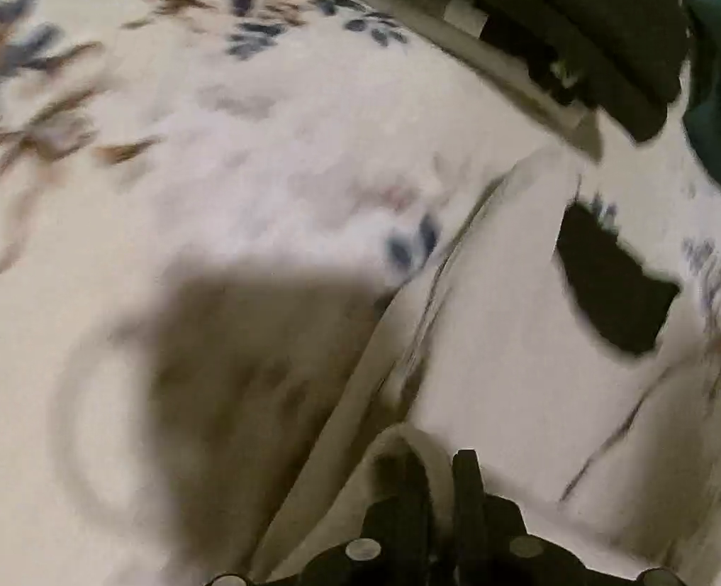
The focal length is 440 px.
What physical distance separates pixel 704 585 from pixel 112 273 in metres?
0.573

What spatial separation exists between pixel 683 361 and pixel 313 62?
392 millimetres

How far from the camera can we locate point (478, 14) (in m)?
0.250

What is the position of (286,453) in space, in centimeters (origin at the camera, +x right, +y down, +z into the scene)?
(-3.8, 7.5, 19.5)

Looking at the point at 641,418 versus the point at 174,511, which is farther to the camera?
the point at 641,418

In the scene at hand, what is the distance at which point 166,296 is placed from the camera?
19.6 cm

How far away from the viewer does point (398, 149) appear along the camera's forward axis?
0.849 ft

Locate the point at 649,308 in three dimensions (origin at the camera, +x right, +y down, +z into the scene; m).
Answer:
(0.241, 0.007, 0.307)

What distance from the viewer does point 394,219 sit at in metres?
0.246

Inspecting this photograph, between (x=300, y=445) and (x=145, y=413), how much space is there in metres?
0.077

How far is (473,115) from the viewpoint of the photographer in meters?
0.287

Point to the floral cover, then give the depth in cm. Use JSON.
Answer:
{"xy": [148, 164], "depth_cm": 20.7}

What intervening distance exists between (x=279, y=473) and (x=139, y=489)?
0.233 feet

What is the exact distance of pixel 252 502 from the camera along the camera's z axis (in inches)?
7.20

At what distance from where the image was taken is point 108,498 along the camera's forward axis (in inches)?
6.44

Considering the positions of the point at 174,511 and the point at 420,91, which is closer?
the point at 174,511

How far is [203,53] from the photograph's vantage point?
0.757 feet
